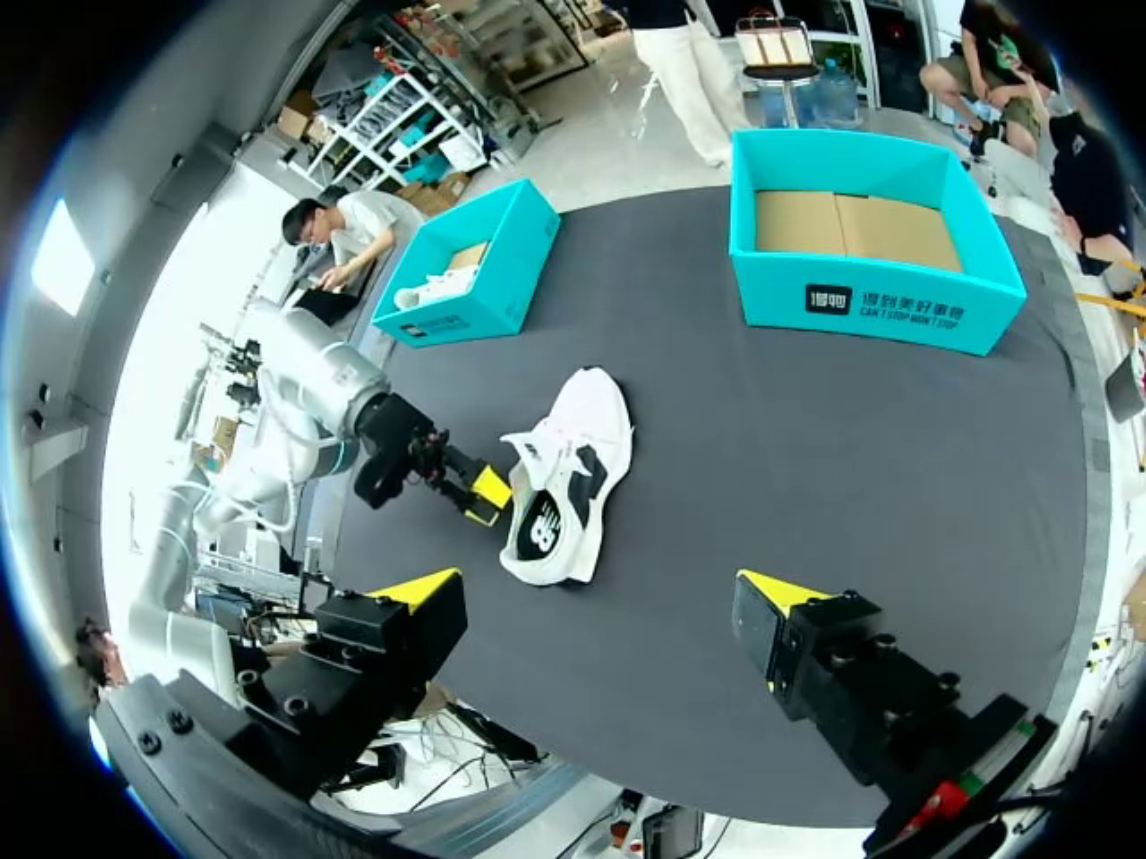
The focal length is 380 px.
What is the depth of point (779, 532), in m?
0.382
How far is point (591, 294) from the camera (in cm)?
60.8
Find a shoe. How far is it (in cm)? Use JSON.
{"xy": [564, 475], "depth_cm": 42.2}
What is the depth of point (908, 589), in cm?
29.0
